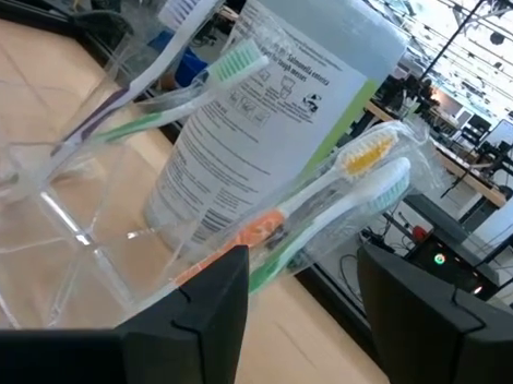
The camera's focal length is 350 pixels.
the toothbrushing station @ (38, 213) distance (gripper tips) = 8.4 in
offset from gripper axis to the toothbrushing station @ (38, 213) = left by 6.6 in; down by 1.5 in
